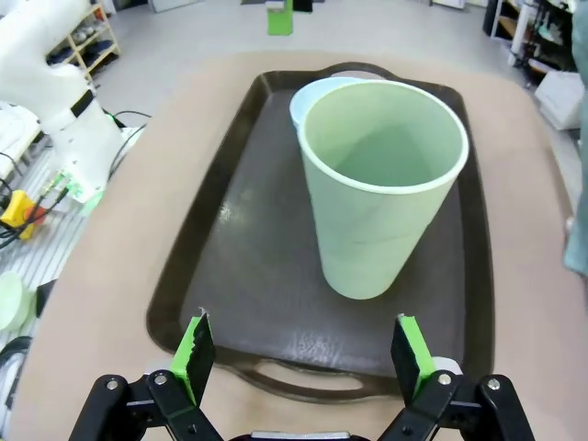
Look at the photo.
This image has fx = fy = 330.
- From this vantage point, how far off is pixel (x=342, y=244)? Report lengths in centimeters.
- 19.7 centimeters.
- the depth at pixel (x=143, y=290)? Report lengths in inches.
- 11.8 inches.
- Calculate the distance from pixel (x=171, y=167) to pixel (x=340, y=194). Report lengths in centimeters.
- 30.1 centimeters.
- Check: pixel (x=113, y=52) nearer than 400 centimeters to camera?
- Yes.
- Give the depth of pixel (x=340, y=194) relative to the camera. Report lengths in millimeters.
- 152 millimeters.
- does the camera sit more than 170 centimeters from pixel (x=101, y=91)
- Yes.
